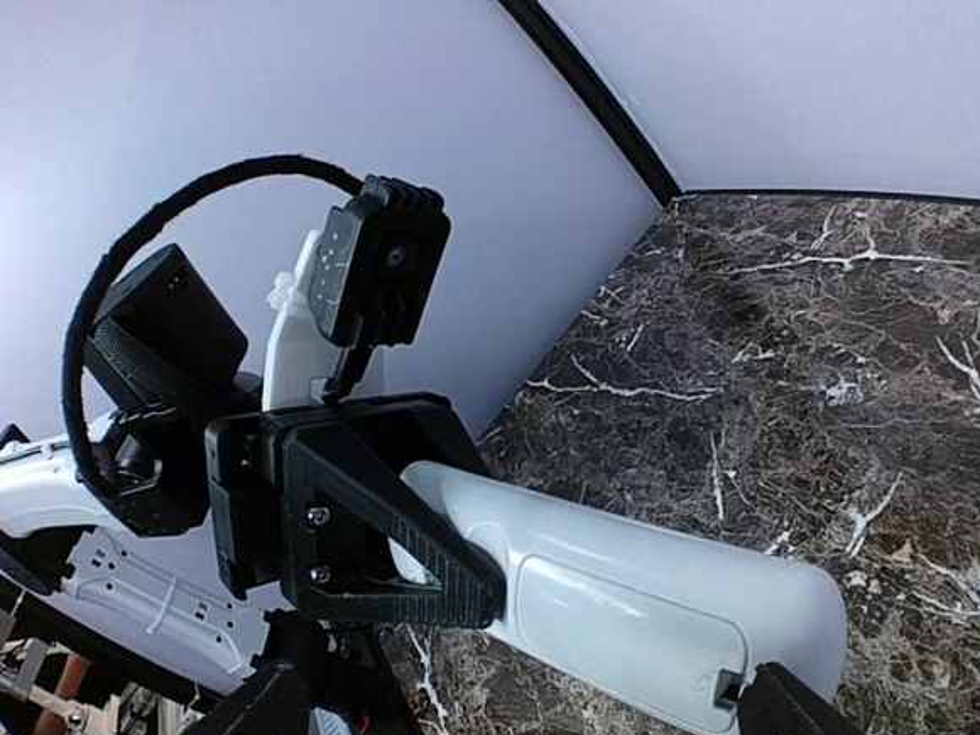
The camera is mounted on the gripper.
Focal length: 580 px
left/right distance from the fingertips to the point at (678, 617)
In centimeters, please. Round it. Right: 3 cm
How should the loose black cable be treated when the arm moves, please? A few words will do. Avoid snagging or pulling it.
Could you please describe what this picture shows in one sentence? A black and white robot arm with a small camera mounted on it grips a smooth, pale rounded object above a dark, marble-patterned surface with pale walls behind.
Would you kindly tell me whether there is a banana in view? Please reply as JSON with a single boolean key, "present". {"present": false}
